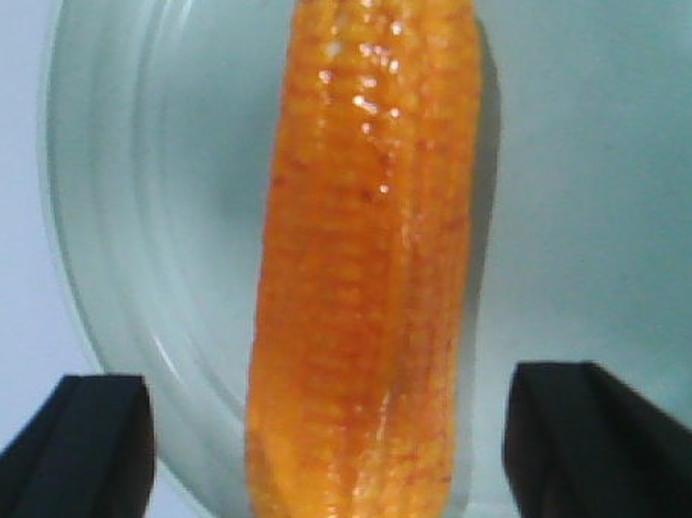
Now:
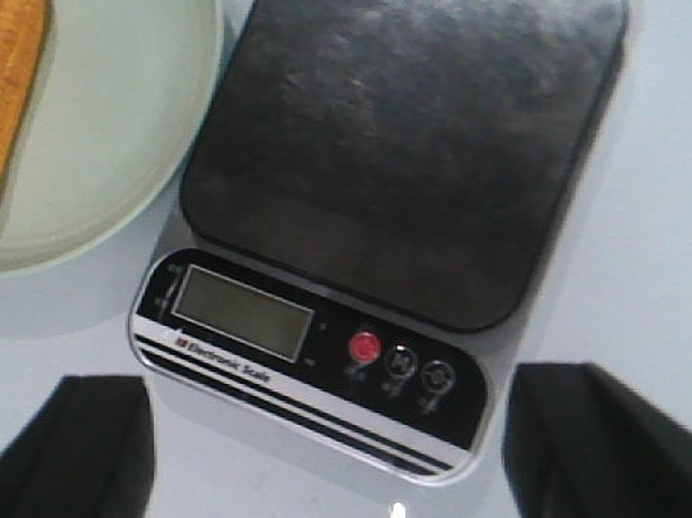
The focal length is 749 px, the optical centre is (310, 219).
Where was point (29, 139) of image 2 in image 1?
[484, 304]
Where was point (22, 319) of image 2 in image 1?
out of view
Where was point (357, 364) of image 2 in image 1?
out of view
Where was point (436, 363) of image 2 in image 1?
out of view
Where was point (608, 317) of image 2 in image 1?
out of view
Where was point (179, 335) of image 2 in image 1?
out of view
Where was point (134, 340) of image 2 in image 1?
out of view
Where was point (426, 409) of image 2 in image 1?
out of view
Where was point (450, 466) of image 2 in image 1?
out of view
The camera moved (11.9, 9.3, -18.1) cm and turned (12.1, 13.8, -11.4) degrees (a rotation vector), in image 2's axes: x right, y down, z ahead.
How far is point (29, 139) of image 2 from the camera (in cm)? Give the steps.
Match in image 1: (484, 304)
Lens distortion: small
Without the rotation = (484, 304) rotated by (-12.1, -13.8, 11.4) degrees = (268, 482)
Disparity in y = 482 - 139 = 343 px
Pixels from centre = 482 - 219 = 263 px
Depth = (focal length * move down - pixels from centre * move ahead) / disparity = (749 * 9.3 - 263 * (-18.1)) / 343 = (6965.7 - (-4760.3)) / 343 = 11726 / 343 = 34.2 cm
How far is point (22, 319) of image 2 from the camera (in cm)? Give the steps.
Match in image 1: out of view, so can't triangulate
Depth ~ 33.9 cm
